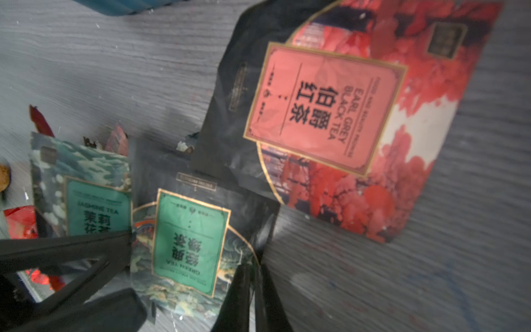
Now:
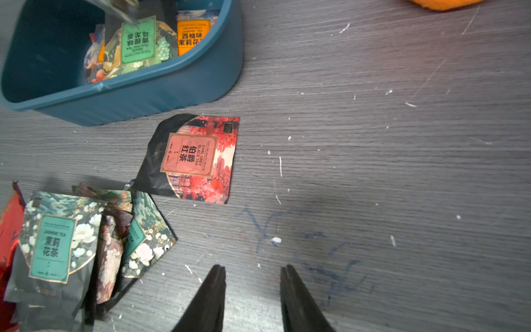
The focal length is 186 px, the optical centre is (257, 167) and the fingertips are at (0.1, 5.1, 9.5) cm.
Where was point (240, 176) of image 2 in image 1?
[448, 190]
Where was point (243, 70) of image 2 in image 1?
out of view
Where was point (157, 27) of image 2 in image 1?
out of view
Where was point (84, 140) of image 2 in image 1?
[112, 44]
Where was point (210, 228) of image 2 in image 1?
[338, 274]
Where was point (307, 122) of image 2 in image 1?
out of view
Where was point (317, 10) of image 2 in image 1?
out of view
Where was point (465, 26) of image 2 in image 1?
out of view
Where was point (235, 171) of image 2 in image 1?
[438, 175]
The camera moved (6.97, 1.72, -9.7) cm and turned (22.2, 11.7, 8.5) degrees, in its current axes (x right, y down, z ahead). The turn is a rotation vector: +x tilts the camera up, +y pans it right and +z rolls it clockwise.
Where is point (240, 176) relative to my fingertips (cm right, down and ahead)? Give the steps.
Same point in image 1: (448, 190)
Lens distortion: small
Without the rotation = (448, 190) rotated by (-22.2, -11.7, -8.5) degrees = (401, 234)
Disparity in x = 401 - 240 = 161 px
Pixels from centre = 401 - 257 = 144 px
Depth = (focal length · move right - pixels from centre · move ahead) / disparity = (186 · 6.97 - 144 · (-9.7)) / 161 = (1296.42 - (-1396.8)) / 161 = 2693.22 / 161 = 16.7 cm
Right of the camera = (x - centre x) · depth / focal length = (240 - 257) · 16.7 / 186 = -1.5 cm
Down from the camera = (y - centre y) · depth / focal length = (176 - 167) · 16.7 / 186 = 0.8 cm
Offset = (right, down, depth) - fingertips = (-1.5, 0.8, 16.7) - (0.1, 5.1, 9.5) = (-1.6, -4.3, 7.2) cm
Would closing now pinch that exact spot? no
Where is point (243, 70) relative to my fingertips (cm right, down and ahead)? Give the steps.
Same point in image 1: out of view, so can't triangulate
Depth ≈ 19.0 cm
Right of the camera ≈ -1.4 cm
Down from the camera ≈ -9.1 cm
Offset = (right, down, depth) - fingertips = (-1.4, -9.1, 19.0) - (0.1, 5.1, 9.5) = (-1.5, -14.2, 9.5) cm
Would closing now pinch that exact spot? no
